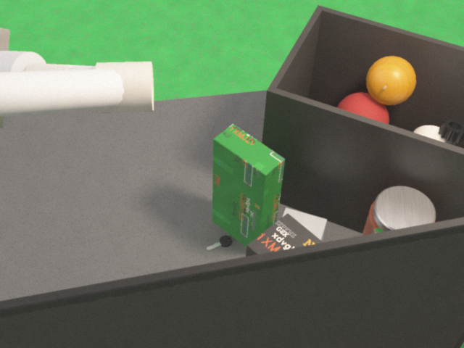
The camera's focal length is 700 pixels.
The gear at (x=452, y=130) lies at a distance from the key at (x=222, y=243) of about 36 centimetres.
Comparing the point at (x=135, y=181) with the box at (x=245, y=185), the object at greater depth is the point at (x=135, y=181).
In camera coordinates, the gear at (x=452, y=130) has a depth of 94 centimetres.
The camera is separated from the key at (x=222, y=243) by 100 centimetres.
